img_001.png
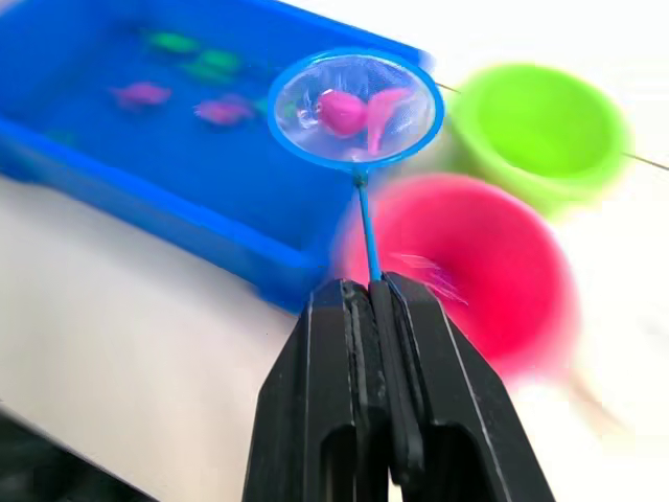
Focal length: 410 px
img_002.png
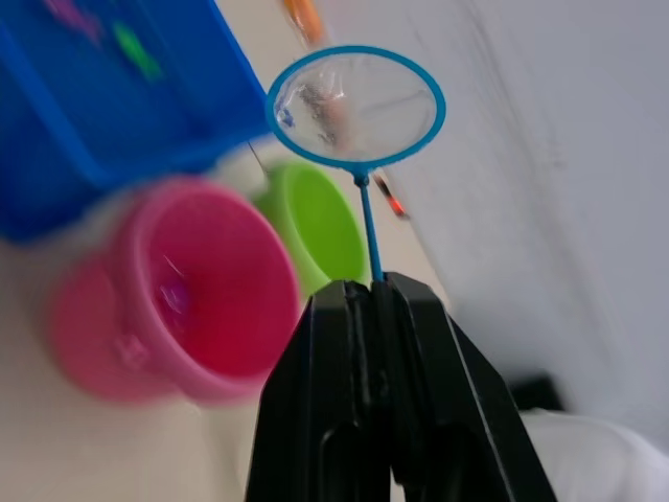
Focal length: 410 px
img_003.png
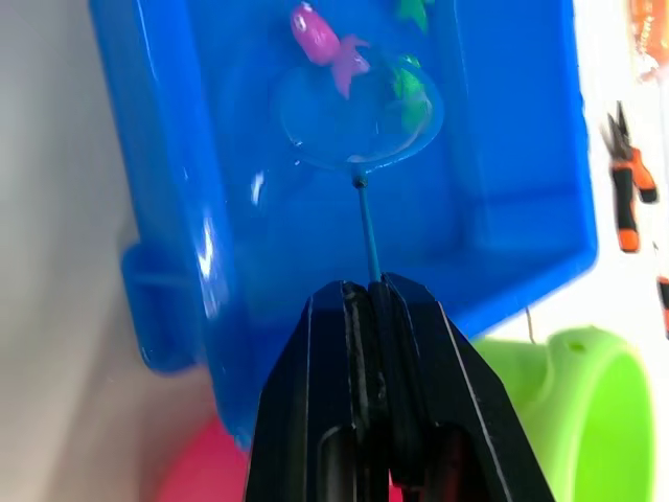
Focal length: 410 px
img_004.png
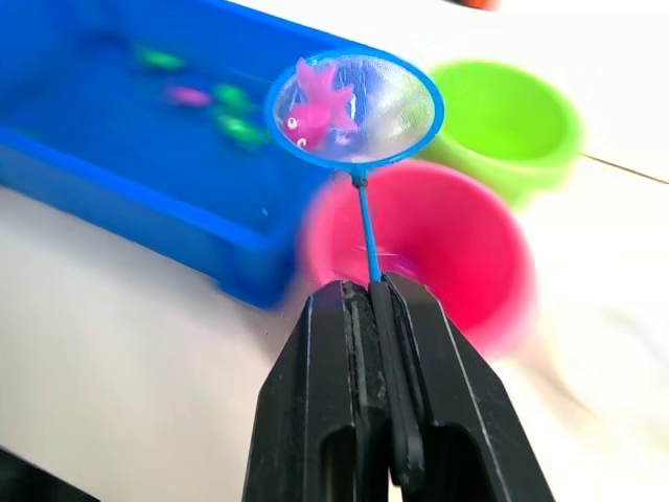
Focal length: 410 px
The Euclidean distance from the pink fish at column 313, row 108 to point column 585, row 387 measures 24.1 centimeters.
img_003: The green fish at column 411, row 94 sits 16.8 centimeters from the camera.
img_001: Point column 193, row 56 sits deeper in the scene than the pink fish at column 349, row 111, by 17.2 centimeters.
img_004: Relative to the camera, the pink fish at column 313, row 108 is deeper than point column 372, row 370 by 11.1 centimeters.
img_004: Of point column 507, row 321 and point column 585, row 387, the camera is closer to point column 507, row 321.
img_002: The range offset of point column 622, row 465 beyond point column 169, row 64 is 27.2 centimeters.
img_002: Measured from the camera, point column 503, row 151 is 72.3 centimeters away.
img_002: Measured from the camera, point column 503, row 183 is 74.6 centimeters away.
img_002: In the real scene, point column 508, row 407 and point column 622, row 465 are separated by 76.9 centimeters, point to point.
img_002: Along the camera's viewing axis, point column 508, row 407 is 5.9 centimeters out.
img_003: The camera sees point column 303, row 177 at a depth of 17.3 centimeters.
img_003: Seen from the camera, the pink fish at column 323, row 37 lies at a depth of 16.4 centimeters.
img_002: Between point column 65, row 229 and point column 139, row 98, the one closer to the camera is point column 65, row 229.
